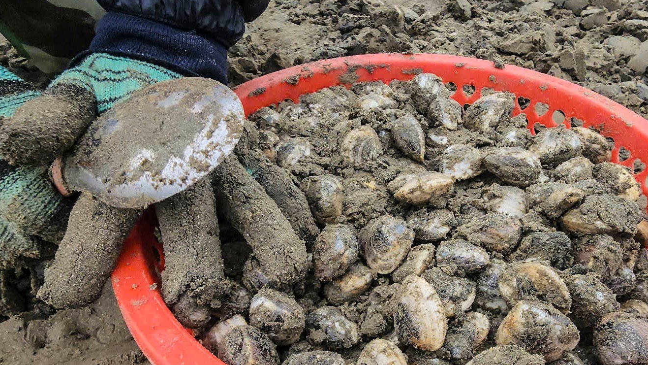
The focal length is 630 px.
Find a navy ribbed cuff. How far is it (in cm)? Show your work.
Position in the image: (159, 45)
Edges: (95, 30), (226, 62)
Apparent span = sqrt((226 - 95)^2 + (62 - 30)^2) = 135 px
Actual span ≈ 7.4 cm
Depth = focal length * actual span / apparent span = 630 * 7.4 / 135 = 34.5 cm
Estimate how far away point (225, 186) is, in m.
0.329
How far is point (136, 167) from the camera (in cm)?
27.5
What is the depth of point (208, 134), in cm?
27.8
